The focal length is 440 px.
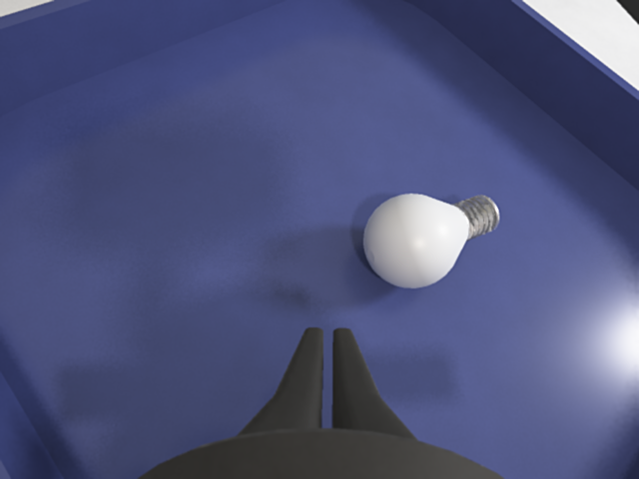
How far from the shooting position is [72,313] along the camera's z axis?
0.533 ft

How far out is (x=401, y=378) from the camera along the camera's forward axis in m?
0.172

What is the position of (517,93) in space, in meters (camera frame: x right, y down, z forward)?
(0.116, -0.085, 0.259)

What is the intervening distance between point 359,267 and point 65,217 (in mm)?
122

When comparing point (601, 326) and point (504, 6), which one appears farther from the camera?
point (504, 6)

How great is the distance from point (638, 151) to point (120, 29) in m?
0.262

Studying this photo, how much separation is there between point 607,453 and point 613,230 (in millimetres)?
108

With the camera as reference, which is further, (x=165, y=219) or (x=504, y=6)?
(x=504, y=6)

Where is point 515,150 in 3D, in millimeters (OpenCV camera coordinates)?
(105, -48, 238)

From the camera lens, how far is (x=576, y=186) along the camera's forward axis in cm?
23.3

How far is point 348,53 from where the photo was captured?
0.250 meters

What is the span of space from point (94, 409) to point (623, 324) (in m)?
0.219

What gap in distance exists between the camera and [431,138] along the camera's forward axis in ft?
0.760

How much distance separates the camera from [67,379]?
152 millimetres

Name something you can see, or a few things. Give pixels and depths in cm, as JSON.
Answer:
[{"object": "tray", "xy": [259, 208], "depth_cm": 19.5}, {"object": "bulb", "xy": [423, 237], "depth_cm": 16.0}]

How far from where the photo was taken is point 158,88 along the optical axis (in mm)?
216

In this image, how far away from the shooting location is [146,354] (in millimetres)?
160
